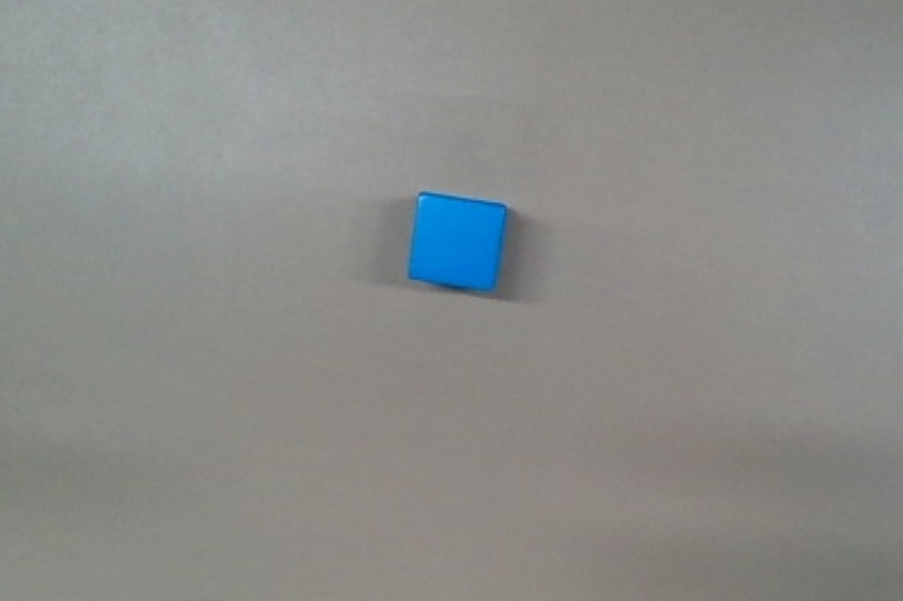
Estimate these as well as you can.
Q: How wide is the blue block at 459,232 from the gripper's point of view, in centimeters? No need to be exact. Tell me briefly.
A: I'd estimate 5 cm.
